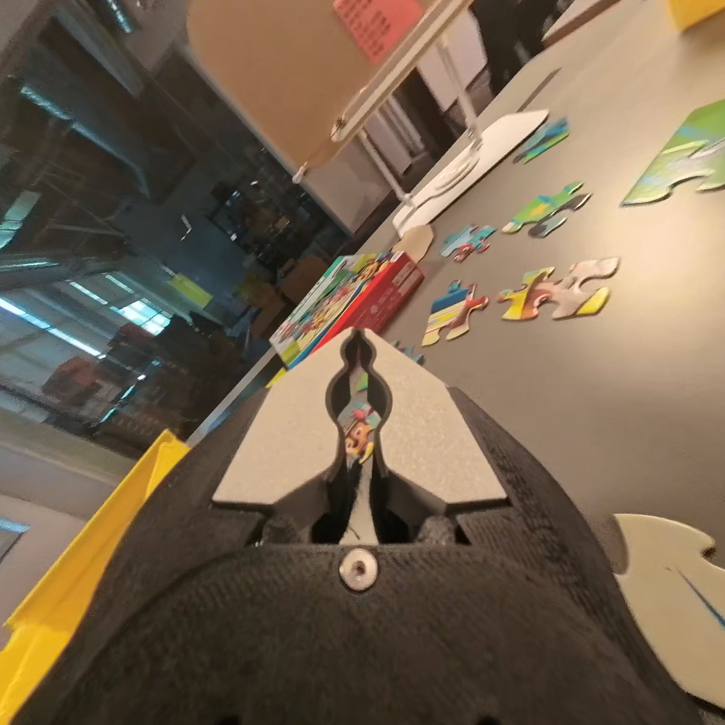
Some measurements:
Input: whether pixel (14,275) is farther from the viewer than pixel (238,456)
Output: Yes
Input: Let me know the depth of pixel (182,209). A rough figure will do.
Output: 4.1 meters
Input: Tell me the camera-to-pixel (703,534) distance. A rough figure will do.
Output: 0.1 meters
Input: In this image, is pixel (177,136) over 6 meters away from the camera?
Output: No
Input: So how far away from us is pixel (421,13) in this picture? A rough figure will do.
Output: 0.4 meters
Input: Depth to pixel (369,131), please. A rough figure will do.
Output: 3.6 meters
